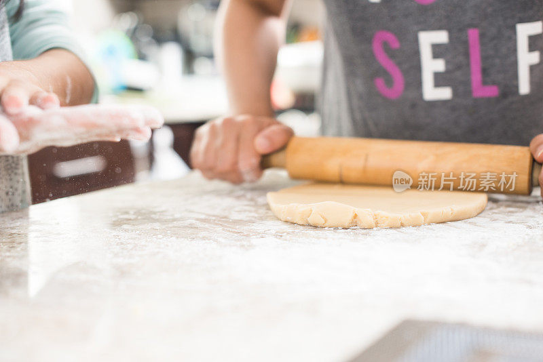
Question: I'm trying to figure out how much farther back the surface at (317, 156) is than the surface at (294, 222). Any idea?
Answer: 4.9 inches

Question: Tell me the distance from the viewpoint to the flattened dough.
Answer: 28.7 inches

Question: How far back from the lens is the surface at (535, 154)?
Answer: 29.6 inches

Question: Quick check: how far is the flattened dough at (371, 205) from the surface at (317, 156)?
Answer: 5.2 inches

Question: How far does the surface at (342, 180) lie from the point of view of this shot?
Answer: 32.8 inches

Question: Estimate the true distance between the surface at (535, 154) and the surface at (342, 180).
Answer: 8.1 inches

